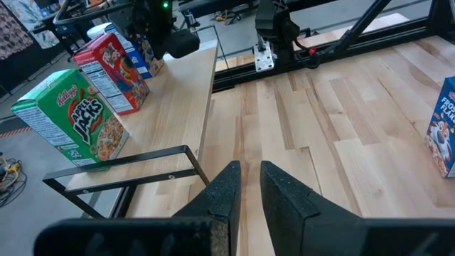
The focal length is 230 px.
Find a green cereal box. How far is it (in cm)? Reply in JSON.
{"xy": [62, 109], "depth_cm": 26.4}
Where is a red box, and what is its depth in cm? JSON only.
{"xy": [103, 60], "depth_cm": 35.5}
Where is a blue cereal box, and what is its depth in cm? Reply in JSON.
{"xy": [439, 139], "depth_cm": 31.8}
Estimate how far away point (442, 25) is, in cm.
53.3
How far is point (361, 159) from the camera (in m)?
0.377
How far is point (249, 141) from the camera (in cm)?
48.3
